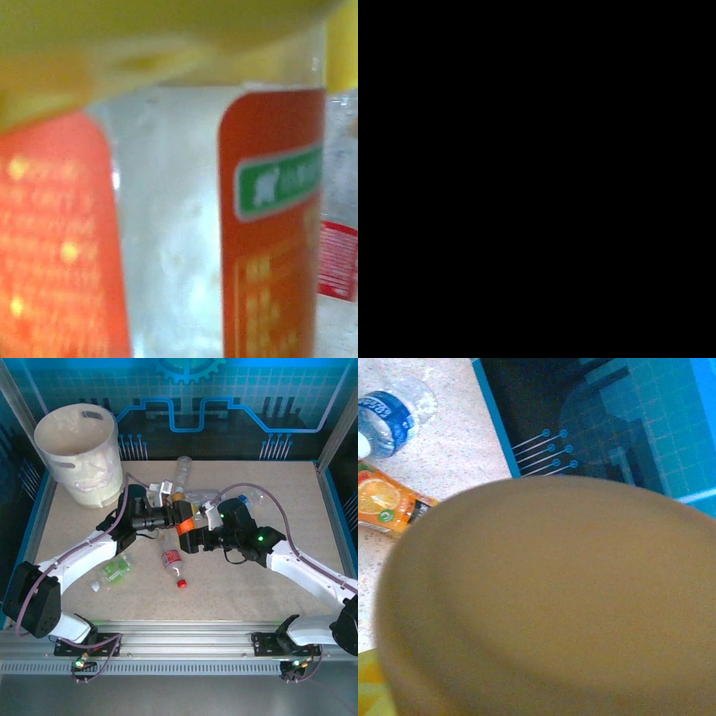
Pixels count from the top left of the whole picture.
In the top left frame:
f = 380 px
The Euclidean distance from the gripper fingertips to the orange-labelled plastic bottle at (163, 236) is 57 millimeters.
